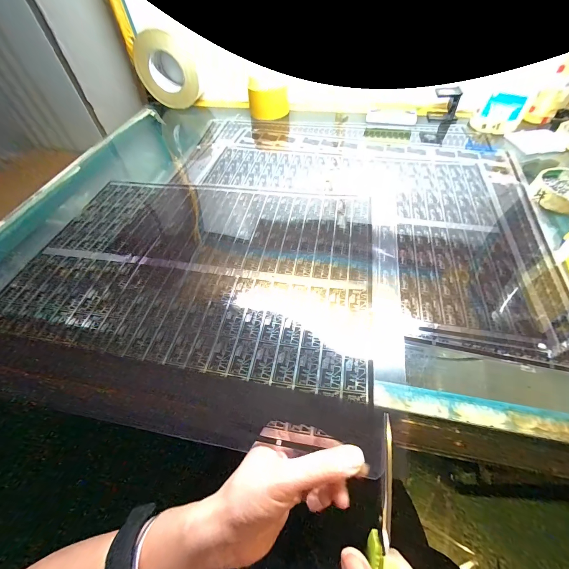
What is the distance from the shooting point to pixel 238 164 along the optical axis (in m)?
0.47

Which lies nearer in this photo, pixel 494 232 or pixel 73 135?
pixel 494 232

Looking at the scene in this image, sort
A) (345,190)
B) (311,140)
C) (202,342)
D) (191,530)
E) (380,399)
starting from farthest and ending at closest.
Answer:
(311,140) > (345,190) > (202,342) > (380,399) > (191,530)

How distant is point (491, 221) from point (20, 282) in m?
0.62

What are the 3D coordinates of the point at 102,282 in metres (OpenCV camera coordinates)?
(-0.220, -0.002, 0.324)

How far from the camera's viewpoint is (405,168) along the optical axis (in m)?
0.45

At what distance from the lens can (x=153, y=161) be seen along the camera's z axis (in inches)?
30.13

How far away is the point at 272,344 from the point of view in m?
0.27

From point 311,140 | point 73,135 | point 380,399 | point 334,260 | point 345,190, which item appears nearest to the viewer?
point 380,399

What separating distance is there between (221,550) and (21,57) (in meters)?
1.23

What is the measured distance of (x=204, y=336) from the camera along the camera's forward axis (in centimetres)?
27.8

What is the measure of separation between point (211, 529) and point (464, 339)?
0.871ft

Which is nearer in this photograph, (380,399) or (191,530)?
(191,530)

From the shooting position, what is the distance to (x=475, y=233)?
34.9cm

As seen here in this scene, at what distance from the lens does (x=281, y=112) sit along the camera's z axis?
60.8 cm

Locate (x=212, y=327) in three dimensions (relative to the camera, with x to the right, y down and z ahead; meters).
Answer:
(-0.077, 0.046, 0.285)

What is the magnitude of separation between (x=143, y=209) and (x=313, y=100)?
465 millimetres

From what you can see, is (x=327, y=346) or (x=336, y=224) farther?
(x=336, y=224)

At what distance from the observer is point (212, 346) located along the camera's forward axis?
272 millimetres

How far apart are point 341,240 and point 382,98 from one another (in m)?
0.49

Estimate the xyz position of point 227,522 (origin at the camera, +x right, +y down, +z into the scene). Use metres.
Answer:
(-0.039, 0.163, 0.184)

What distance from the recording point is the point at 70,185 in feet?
1.62

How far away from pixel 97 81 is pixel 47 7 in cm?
16.9
